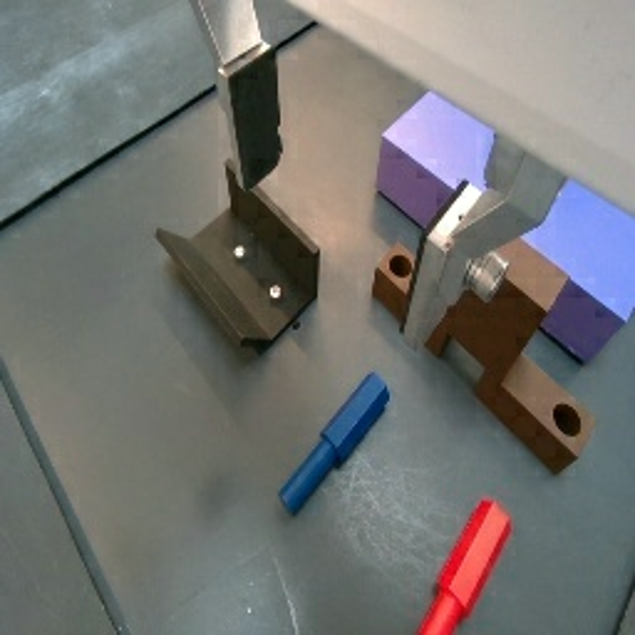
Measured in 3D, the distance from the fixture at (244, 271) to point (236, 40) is 22 cm.
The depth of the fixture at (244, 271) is 36 cm.
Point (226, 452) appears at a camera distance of 29 cm.
